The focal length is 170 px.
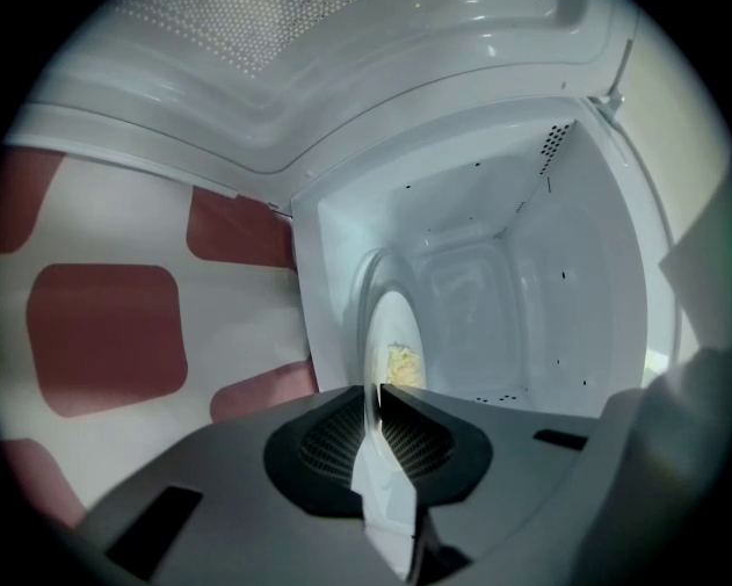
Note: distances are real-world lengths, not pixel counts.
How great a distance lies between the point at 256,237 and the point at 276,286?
4.0 centimetres

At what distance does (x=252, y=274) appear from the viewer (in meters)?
0.109

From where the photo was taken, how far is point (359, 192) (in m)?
0.110

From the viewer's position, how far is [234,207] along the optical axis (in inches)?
4.03

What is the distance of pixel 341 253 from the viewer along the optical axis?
12.6 cm

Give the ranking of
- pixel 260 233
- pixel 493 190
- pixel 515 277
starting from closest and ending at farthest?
pixel 260 233 → pixel 493 190 → pixel 515 277

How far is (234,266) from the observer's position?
0.324 ft

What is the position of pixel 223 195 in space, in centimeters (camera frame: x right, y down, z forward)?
(-9.9, -6.9, 9.4)

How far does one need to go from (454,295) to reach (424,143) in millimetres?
280

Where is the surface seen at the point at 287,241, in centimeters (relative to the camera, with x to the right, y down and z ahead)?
(-6.7, -4.4, 13.9)

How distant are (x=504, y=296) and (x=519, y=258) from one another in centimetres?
7.4

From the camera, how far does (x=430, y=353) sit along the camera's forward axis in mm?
320

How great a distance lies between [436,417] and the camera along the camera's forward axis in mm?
60

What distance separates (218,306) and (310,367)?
0.267 feet

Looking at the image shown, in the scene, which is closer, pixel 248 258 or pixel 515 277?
pixel 248 258

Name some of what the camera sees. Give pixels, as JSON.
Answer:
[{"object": "plate", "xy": [391, 327]}, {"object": "food", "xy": [404, 366]}]

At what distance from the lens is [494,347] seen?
0.266 meters

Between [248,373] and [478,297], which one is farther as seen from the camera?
[478,297]
